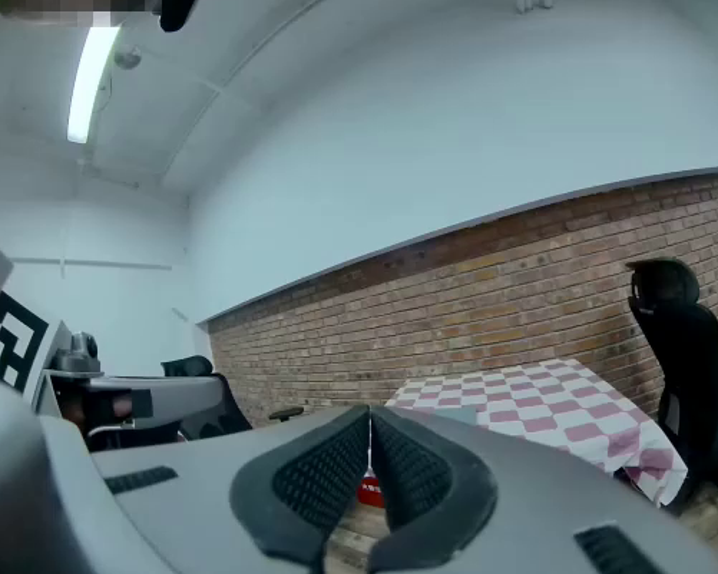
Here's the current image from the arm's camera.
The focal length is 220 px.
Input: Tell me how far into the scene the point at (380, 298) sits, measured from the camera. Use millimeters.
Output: Somewhere near 1166 mm.
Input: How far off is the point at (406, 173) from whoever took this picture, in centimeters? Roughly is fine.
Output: About 97 cm.
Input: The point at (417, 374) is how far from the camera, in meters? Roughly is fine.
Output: That's 1.04 m.
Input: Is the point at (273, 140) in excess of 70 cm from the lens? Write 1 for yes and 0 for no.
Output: 1
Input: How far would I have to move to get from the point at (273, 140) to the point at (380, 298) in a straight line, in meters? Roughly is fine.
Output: The distance is about 1.53 m.
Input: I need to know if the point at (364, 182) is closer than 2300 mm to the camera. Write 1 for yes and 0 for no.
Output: 1
